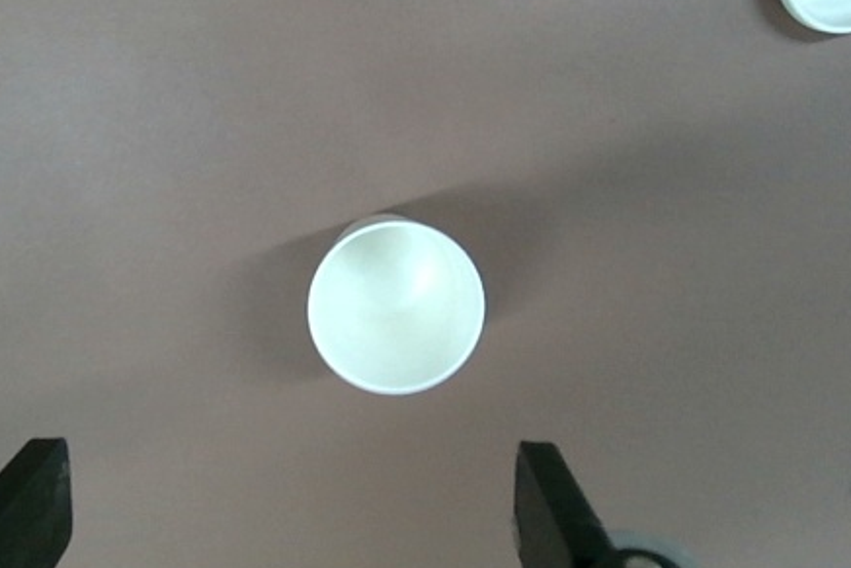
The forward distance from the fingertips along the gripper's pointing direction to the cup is 24.1 cm.
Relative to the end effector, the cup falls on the right.
